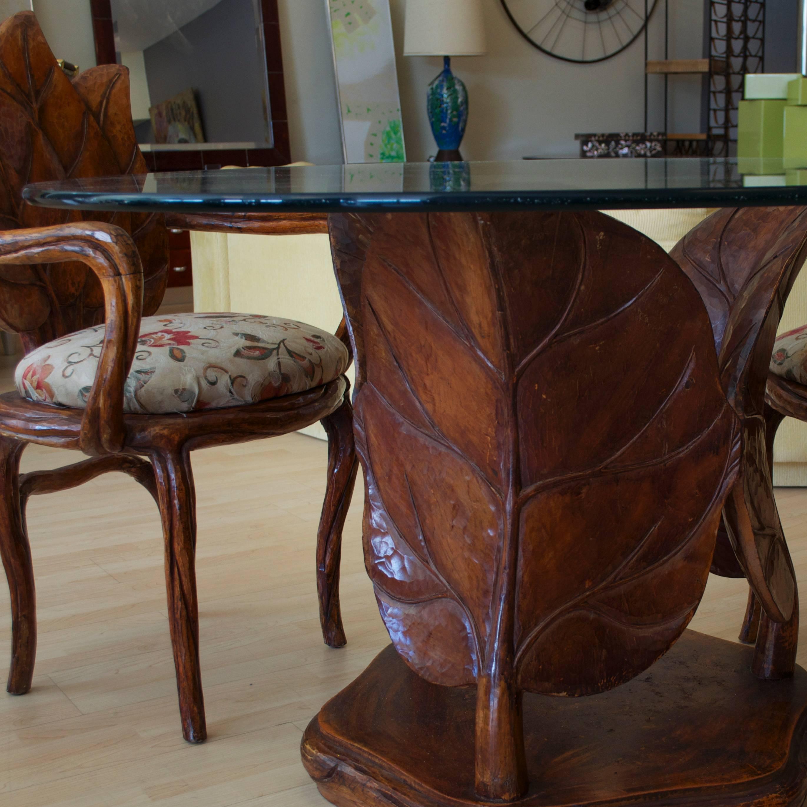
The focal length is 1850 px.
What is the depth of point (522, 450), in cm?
223.0
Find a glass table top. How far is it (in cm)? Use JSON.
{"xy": [539, 186], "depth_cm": 200.1}
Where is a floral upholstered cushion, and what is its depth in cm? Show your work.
Pixel: (188, 363)
Endpoints: (14, 375), (348, 354)
Apparent size = sqrt((348 - 14)^2 + (375 - 354)^2) = 335 px
Real size: about 46.0 cm
Depth = focal length * real size / apparent size = 1850 * 46.0 / 335 = 254.0 cm
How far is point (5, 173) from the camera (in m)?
2.687
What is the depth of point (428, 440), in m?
2.309
